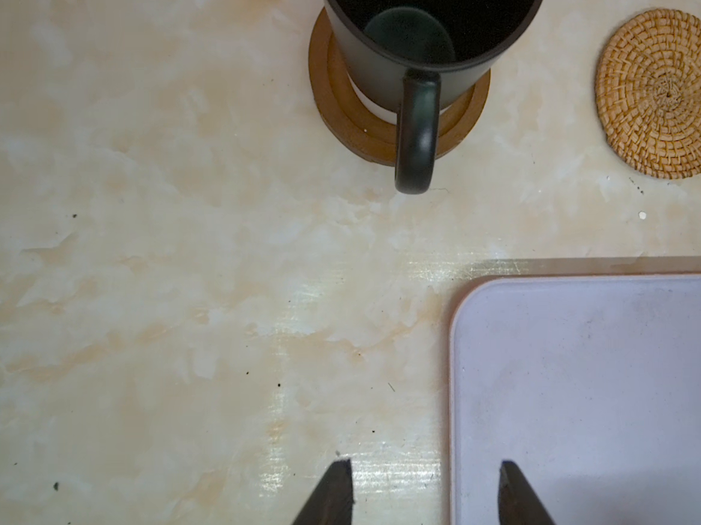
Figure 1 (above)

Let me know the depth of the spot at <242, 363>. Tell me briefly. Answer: Depth: 0.254 meters.
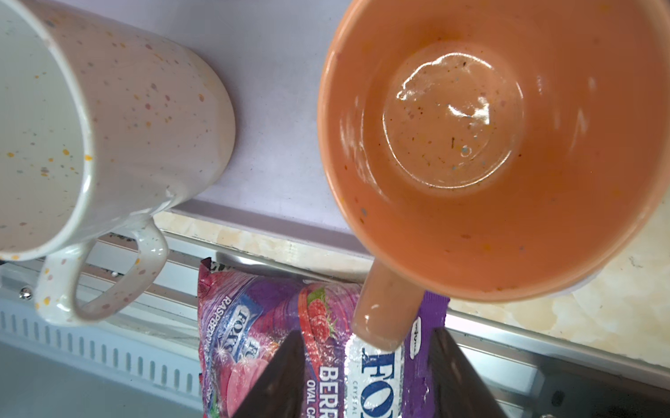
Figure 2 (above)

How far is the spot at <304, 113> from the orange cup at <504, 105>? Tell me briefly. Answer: Close to 0.109 meters.
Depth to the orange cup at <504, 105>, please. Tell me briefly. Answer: Maybe 0.130 meters.
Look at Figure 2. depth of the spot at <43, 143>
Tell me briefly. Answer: Roughly 0.165 meters.
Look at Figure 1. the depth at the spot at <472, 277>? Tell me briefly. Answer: Depth: 0.247 meters.
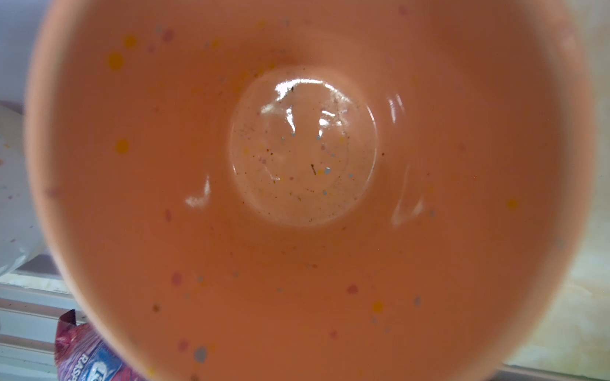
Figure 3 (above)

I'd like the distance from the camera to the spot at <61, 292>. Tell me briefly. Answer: Close to 0.165 meters.
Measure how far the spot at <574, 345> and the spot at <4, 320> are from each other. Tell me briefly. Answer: About 0.375 meters apart.
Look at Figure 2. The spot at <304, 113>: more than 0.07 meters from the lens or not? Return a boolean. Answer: true
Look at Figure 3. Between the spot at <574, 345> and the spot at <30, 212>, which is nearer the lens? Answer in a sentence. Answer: The spot at <30, 212> is nearer.
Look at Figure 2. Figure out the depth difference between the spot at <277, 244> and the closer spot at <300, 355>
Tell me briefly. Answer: Something like 0.115 meters.
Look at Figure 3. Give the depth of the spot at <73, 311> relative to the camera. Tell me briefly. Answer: 0.164 meters or so.
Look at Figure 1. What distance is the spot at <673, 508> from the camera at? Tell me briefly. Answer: Close to 0.241 meters.
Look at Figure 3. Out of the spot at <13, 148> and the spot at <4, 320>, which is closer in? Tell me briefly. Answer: the spot at <13, 148>
